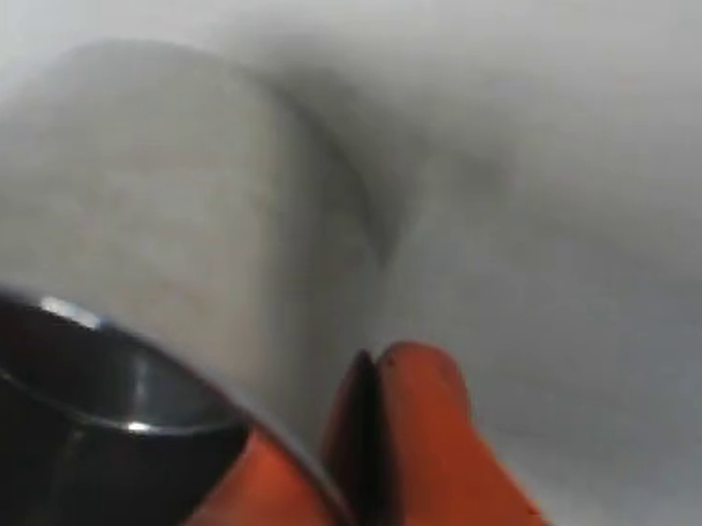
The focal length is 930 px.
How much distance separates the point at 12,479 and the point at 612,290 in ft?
0.314

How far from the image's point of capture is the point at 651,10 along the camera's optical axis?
127 millimetres

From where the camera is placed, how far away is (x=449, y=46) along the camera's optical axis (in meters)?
0.140

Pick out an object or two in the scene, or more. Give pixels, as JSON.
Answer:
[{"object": "mug", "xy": [127, 176]}]

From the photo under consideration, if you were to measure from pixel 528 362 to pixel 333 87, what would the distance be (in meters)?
0.057

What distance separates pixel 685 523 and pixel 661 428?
19mm

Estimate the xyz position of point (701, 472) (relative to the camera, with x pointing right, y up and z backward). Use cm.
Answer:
(5.7, -3.4, -15.6)

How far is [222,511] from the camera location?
8.1 cm

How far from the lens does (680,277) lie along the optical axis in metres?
0.142

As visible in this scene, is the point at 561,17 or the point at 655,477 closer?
the point at 561,17

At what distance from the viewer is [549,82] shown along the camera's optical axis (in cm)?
13.6

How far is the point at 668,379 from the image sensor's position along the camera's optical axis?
5.94 inches

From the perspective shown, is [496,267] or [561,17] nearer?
[561,17]

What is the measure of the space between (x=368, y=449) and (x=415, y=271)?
0.054 m

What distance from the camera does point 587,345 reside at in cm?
15.4

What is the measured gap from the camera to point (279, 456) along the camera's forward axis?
9.0cm

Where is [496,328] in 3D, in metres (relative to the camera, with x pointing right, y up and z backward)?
(0.025, -0.011, -0.160)

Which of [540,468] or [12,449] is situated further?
[540,468]
